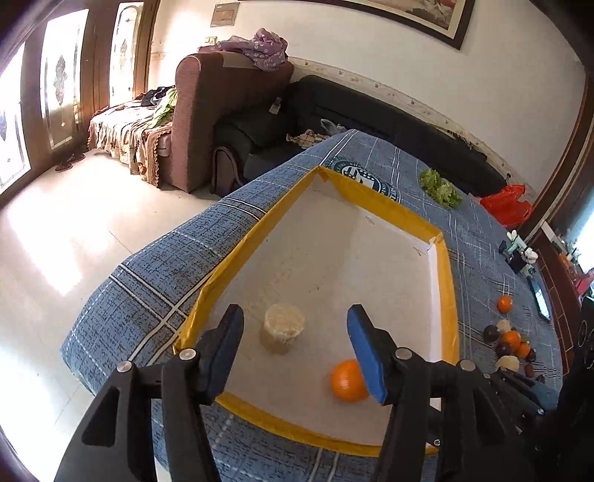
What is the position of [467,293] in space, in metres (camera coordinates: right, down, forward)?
(0.281, 0.072, 0.292)

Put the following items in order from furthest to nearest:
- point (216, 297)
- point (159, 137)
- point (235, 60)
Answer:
1. point (159, 137)
2. point (235, 60)
3. point (216, 297)

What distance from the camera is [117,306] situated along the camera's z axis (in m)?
0.14

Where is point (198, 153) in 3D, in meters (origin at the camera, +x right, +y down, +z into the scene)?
(-0.577, -0.575, 1.188)

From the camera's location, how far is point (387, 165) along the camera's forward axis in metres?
0.53

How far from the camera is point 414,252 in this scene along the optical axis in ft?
1.03

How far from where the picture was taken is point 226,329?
93 mm

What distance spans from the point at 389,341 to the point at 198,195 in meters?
1.54

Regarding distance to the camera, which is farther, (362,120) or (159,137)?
(362,120)

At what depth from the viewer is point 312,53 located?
4.270 ft

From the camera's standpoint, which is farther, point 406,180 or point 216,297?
point 406,180

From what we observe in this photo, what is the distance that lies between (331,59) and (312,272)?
1.84 m

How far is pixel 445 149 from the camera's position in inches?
46.87

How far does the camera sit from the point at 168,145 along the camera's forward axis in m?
1.14

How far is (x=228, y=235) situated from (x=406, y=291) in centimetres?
21.8

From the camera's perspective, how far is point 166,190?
1.35 meters

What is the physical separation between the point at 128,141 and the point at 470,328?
6.549 ft
